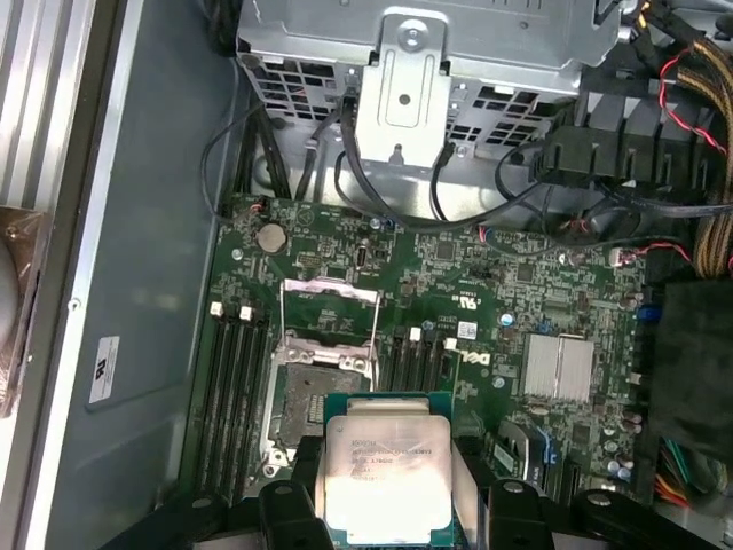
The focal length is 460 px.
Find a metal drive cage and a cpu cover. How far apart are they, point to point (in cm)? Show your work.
Metal drive cage: at (418, 69), depth ≈ 24.7 cm
Cpu cover: at (330, 288), depth ≈ 31.6 cm
Difference across the image ≈ 13.2 cm
Depth difference = 31.6 − 24.7 = 6.9 cm
Straight-line distance = √(difference across the image² + depth difference²) = √(13.2² + 6.9²) = 14.9 cm
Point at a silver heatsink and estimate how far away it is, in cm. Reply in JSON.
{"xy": [558, 367], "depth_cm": 30.6}
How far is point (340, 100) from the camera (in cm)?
29.6
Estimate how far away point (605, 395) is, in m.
0.313
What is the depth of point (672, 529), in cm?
9.4
